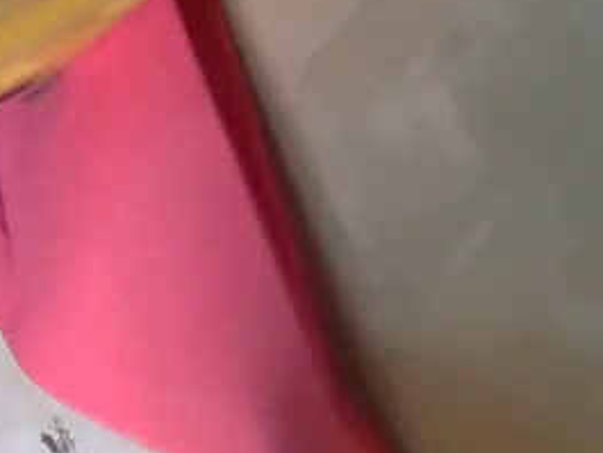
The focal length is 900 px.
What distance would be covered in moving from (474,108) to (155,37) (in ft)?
0.102

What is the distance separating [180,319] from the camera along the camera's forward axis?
9.3 cm

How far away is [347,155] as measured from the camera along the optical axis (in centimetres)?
7.2

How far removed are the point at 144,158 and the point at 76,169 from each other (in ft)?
0.043

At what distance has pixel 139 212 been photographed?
91 mm

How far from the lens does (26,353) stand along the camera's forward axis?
12.1cm

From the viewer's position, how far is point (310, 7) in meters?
0.070

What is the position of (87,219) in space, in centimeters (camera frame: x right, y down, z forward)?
(-2.4, -0.1, 9.8)

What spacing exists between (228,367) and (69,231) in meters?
0.027

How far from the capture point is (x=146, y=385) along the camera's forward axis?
0.102m

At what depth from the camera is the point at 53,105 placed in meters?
0.096

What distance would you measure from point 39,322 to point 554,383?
0.234 feet

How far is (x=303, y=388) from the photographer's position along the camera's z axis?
0.082 metres

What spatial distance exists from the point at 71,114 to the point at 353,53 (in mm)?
38

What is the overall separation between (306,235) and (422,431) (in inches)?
0.77

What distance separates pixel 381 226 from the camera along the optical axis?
2.85 inches

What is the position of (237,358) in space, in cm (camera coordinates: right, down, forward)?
(-0.6, 1.3, 8.8)

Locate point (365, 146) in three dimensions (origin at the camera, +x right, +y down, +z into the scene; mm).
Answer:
(5, -6, 71)
